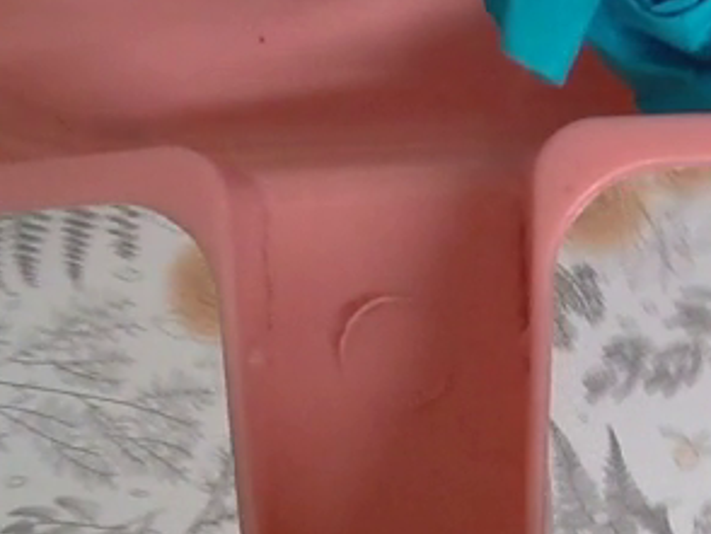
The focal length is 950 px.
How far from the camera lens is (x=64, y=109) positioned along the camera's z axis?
0.108 m

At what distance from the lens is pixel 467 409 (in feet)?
0.234

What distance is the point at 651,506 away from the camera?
34.1 cm

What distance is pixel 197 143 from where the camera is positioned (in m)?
0.107

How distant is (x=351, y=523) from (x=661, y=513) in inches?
11.78

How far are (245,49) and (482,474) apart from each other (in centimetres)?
5.7

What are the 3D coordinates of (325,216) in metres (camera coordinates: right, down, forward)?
(-0.002, -0.004, 0.071)

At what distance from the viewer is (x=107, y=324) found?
370 millimetres

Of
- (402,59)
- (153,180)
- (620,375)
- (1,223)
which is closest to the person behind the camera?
(153,180)

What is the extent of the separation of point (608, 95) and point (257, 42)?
3.8 cm

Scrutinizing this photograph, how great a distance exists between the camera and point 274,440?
0.239 feet

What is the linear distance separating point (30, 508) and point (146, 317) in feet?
0.281

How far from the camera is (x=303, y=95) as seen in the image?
0.106 m

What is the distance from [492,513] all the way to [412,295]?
1.8cm

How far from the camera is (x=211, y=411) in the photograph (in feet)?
1.182

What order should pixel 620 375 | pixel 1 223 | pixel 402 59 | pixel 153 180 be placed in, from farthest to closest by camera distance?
pixel 1 223
pixel 620 375
pixel 402 59
pixel 153 180

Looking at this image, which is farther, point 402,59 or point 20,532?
point 20,532

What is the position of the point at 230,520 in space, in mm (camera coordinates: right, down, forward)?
(-47, 96, 352)

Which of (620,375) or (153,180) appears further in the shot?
(620,375)

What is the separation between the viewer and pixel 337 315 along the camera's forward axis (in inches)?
2.83

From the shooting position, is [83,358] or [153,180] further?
[83,358]

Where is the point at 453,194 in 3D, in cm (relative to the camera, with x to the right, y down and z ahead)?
(0.7, -0.5, 7.0)
